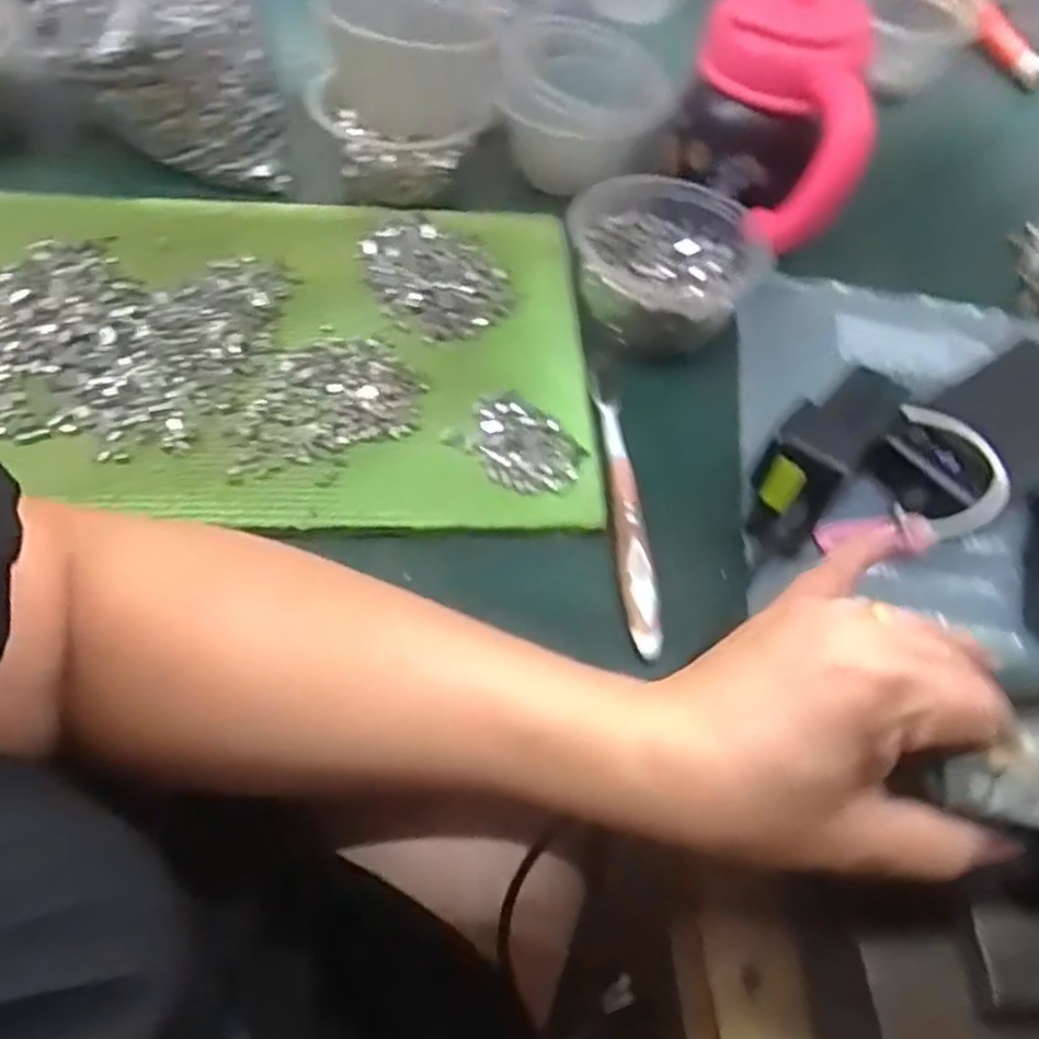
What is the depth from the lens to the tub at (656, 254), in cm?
49.6
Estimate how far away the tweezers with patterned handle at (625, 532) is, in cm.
41.5
